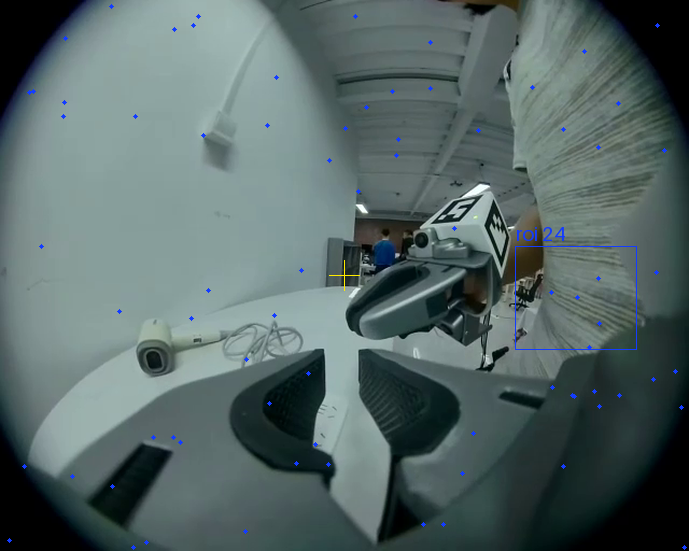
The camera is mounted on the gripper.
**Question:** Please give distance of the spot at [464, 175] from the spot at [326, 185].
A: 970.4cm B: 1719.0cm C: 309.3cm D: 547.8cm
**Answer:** C

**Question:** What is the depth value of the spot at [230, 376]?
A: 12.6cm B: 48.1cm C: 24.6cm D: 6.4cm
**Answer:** D

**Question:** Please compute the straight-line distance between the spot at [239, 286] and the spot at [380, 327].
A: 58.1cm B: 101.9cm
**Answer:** A

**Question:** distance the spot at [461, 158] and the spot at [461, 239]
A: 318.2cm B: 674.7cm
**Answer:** A

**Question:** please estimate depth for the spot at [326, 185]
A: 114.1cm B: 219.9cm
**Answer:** A

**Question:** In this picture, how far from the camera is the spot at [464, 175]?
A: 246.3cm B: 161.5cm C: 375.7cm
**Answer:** A

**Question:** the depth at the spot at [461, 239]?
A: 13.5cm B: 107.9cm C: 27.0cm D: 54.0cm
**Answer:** A

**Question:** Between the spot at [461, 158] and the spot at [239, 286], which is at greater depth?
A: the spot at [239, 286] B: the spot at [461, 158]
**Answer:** B

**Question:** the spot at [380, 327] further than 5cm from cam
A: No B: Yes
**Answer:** B

